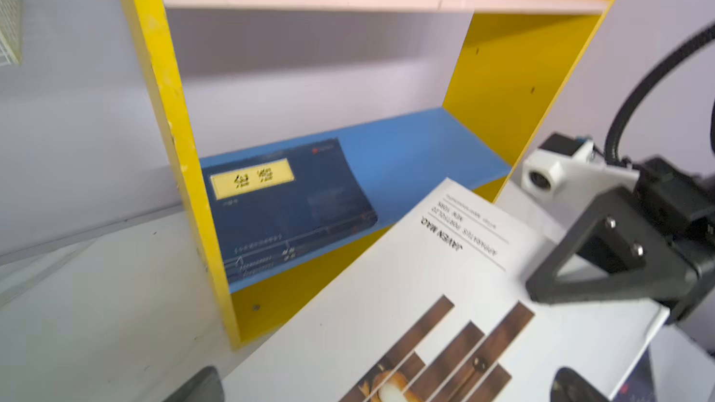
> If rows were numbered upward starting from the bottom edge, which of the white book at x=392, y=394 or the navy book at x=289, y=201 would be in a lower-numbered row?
The white book.
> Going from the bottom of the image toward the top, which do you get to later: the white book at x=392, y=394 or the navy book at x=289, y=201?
The navy book.
